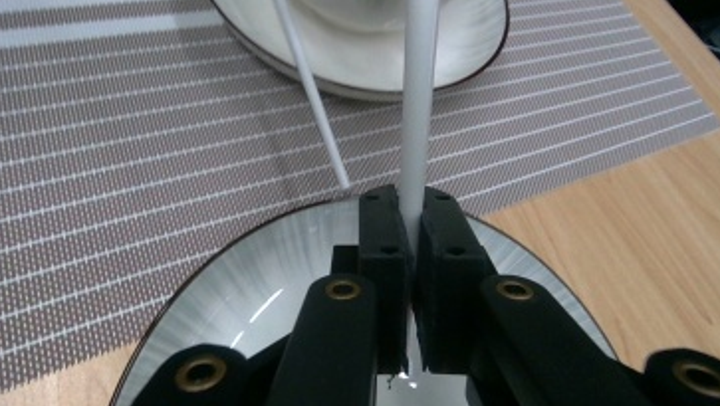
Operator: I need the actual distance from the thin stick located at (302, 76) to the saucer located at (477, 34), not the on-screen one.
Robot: 126 mm or so.
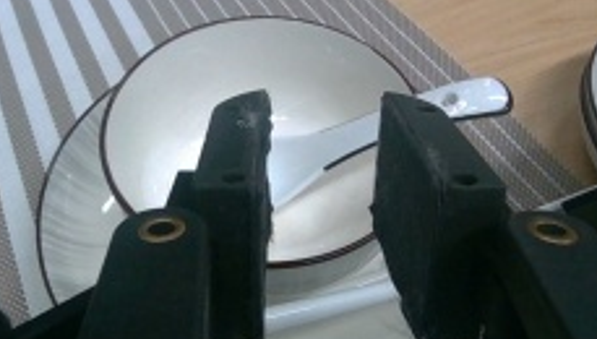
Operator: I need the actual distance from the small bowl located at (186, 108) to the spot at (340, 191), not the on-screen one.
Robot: 73 mm or so.
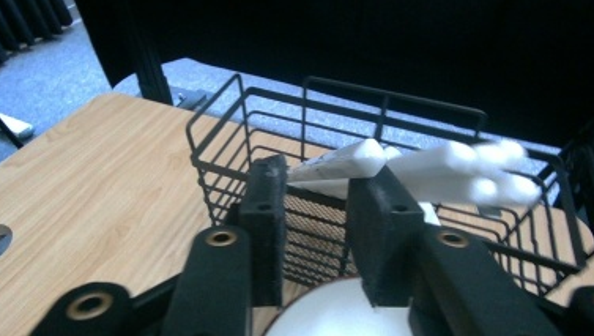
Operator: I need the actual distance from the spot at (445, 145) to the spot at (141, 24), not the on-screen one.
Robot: 1384 mm or so.
